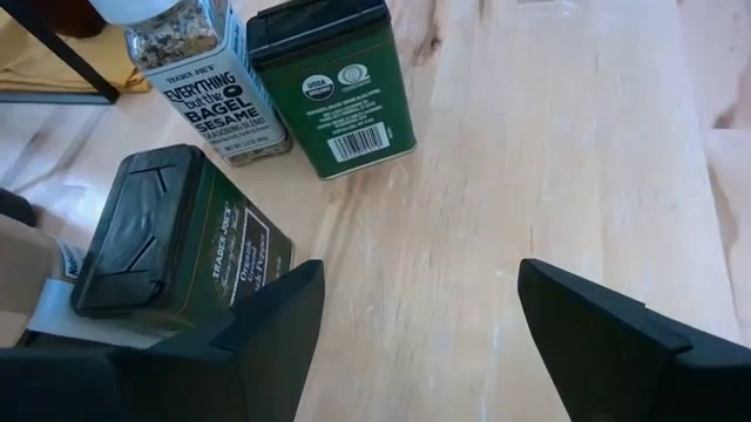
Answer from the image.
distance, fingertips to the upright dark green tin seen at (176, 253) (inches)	2.8
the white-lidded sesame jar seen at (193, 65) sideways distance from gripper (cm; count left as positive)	9.3
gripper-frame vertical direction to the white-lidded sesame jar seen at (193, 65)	up
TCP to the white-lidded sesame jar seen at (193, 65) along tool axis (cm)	8.3
